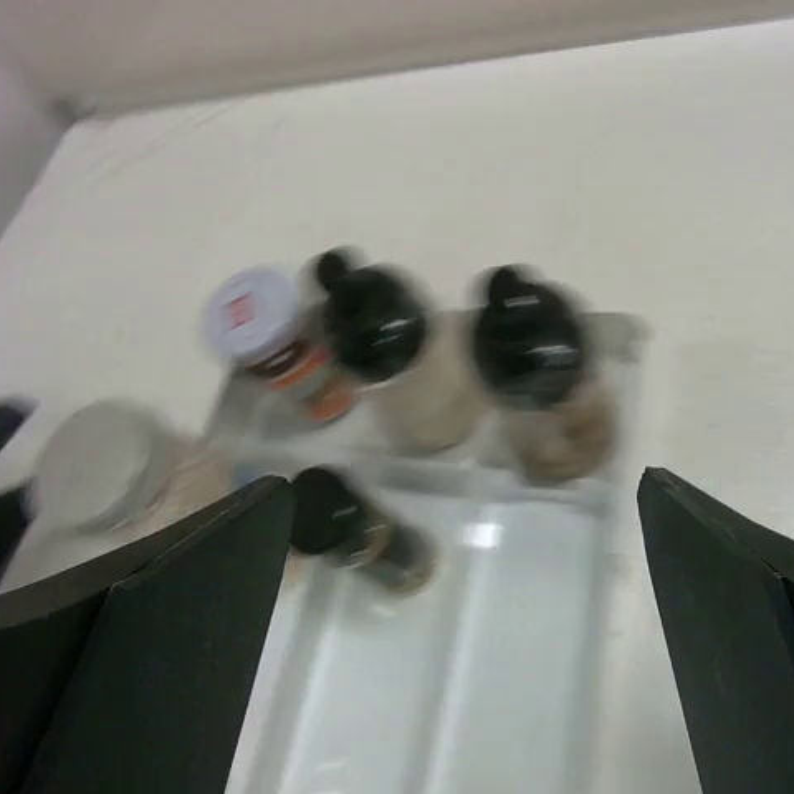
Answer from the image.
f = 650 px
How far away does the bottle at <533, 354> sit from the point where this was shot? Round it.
28 cm.
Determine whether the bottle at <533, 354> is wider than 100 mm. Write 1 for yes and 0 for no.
0
